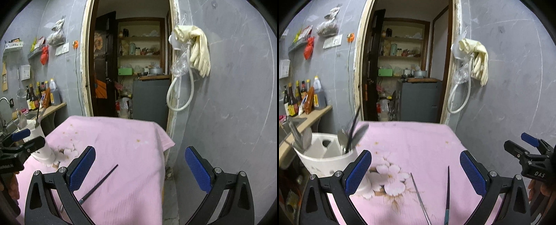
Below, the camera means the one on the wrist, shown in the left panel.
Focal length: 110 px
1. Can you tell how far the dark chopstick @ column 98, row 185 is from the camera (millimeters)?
Around 204 mm.
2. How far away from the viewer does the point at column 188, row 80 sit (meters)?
Looks like 0.655 m.
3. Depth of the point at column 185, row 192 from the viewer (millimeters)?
That's 605 mm.
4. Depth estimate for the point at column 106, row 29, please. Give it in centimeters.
Its depth is about 115.6 cm.
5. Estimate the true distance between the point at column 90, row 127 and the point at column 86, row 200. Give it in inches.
About 12.7 in.
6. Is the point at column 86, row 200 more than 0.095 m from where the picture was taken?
Yes.
